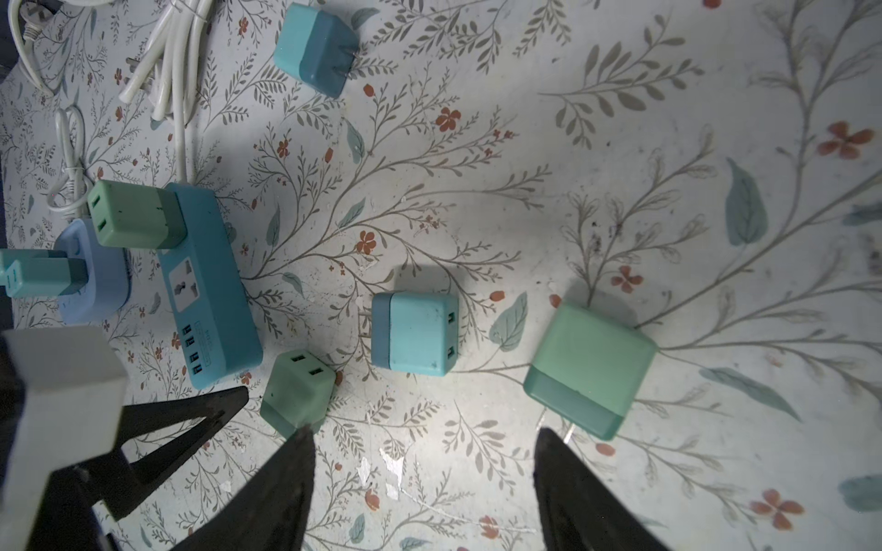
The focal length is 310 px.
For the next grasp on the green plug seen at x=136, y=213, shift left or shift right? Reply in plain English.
The green plug seen at x=136, y=213 is positioned to the gripper's left.
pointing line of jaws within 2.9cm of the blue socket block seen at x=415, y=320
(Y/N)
Y
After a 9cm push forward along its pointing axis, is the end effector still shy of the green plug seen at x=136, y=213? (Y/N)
Y
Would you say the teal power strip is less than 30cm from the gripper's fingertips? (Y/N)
Y
